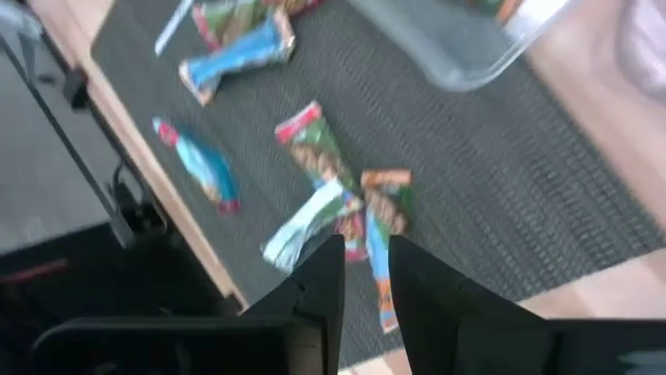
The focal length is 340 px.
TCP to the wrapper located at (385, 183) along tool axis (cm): 16.6
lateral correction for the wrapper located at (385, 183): right
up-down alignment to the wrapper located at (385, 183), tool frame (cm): 3.7 down
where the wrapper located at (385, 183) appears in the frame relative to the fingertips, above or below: above
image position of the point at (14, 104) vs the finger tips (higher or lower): higher
